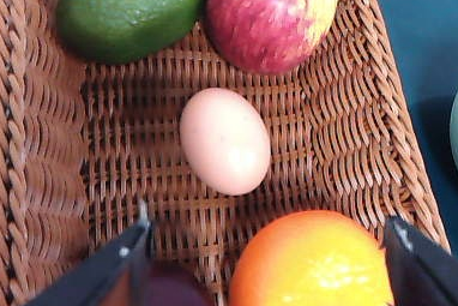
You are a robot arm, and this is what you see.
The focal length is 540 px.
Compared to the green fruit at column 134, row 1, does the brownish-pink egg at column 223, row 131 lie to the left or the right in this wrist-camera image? right
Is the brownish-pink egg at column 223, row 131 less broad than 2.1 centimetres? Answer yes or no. no
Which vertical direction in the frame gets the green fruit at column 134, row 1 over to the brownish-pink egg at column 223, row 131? down
